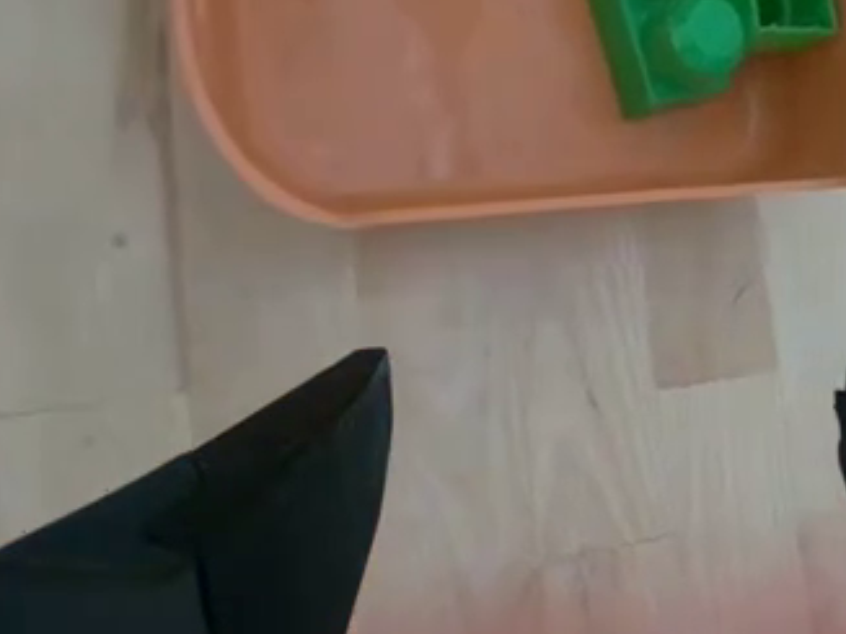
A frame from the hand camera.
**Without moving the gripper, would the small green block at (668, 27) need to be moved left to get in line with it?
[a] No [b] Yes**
b

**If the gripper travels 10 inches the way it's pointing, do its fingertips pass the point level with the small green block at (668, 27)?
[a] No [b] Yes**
b

